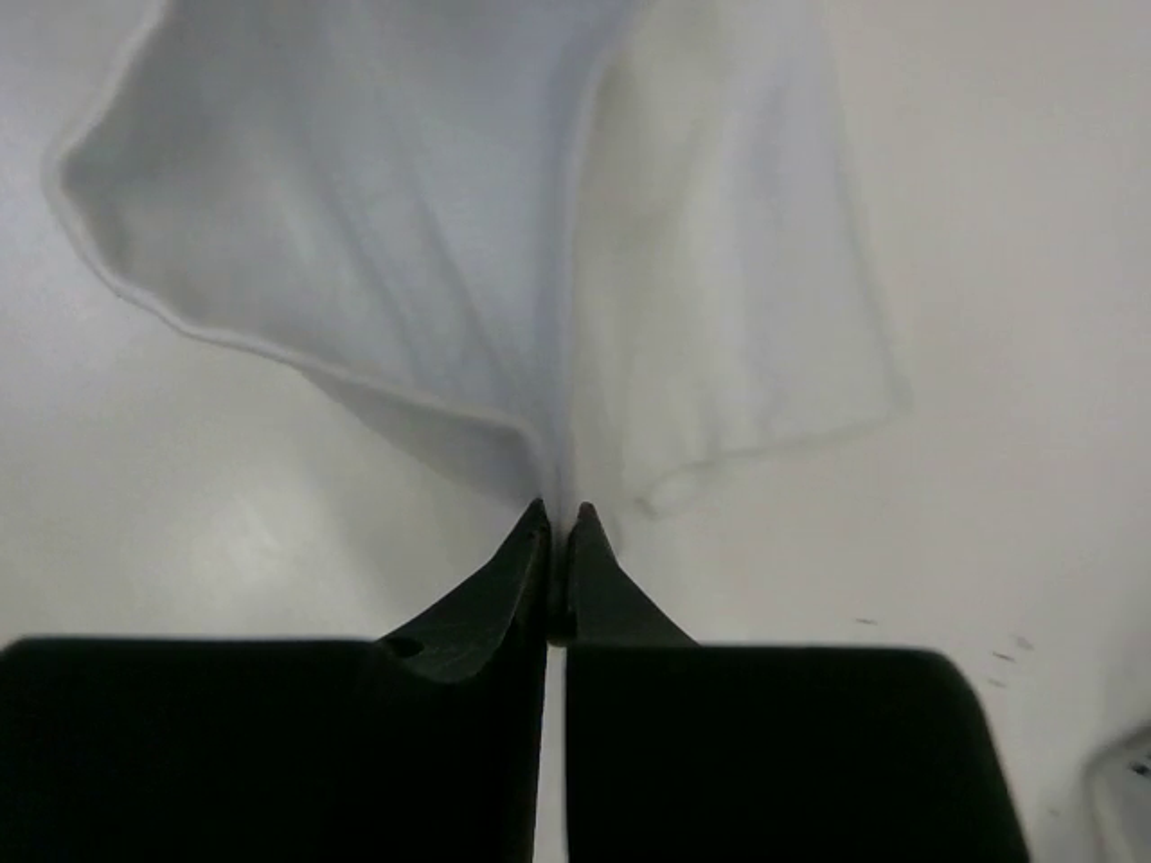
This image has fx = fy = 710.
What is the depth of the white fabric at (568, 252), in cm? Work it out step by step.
True size: about 23.9 cm
Edges: (85, 252), (855, 252)
Apparent size = 855 - 85 = 770 px
Distance from the camera = focal length * true size / apparent size = 710 * 23.9 / 770 = 22.0 cm
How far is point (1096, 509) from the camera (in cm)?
30.6
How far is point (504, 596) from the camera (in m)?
0.093
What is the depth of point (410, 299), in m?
0.216
